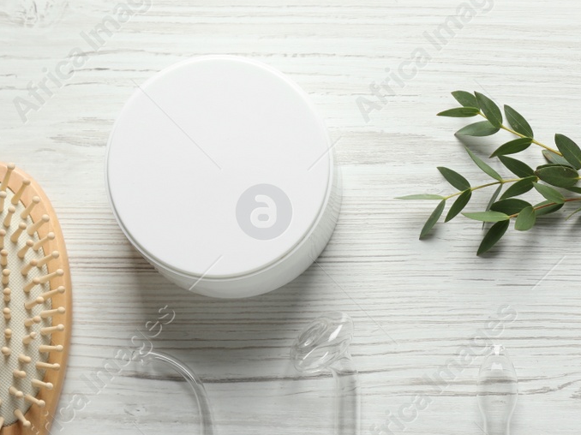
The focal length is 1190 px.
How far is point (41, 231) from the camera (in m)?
0.491
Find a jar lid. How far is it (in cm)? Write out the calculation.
Position in the image: (223, 175)
Edge pixels: (168, 68), (280, 285)
Apparent span = √((280 − 168)² + (285 − 68)²) = 244 px
Actual span ≈ 9.6 cm
Depth = focal length × actual span ÷ apparent span = 1190 × 9.6 ÷ 244 = 46.8 cm
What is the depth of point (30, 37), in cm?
51.1
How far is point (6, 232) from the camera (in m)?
0.485
